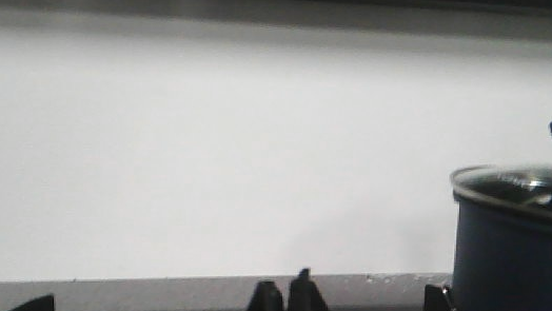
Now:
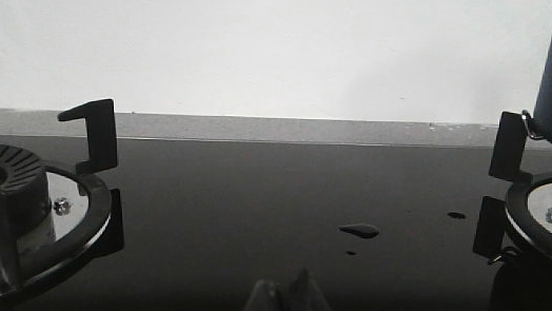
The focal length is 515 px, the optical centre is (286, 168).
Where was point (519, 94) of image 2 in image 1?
[446, 248]
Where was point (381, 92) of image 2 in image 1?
[320, 247]
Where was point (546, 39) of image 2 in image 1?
hidden
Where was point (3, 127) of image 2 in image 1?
out of view
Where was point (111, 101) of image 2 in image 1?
[51, 297]
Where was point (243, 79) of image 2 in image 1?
[187, 242]
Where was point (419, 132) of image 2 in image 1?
[358, 286]
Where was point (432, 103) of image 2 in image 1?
[368, 256]
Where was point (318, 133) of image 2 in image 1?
hidden
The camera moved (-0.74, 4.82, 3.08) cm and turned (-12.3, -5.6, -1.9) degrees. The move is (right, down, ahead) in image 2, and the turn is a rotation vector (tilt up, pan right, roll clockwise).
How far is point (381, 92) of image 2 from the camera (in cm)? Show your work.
Same point in image 1: (320, 247)
Lens distortion: small
With the camera's turn undone = (320, 247) rotated by (12.3, 5.6, 1.9) degrees = (370, 138)
Parallax in y = 138 − 92 = 46 px
Pixels from centre = 138 − 168 = -30 px
Depth = (focal length × move down − pixels from centre × move ahead) ÷ parallax = (515 × 4.82 − (-30) × 3.08) ÷ 46 = (2482.3 − (-92.4)) ÷ 46 = 2574.7 ÷ 46 = 56.0 cm
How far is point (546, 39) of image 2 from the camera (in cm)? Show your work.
Same point in image 1: hidden, so can't triangulate
Depth ≈ 54.8 cm
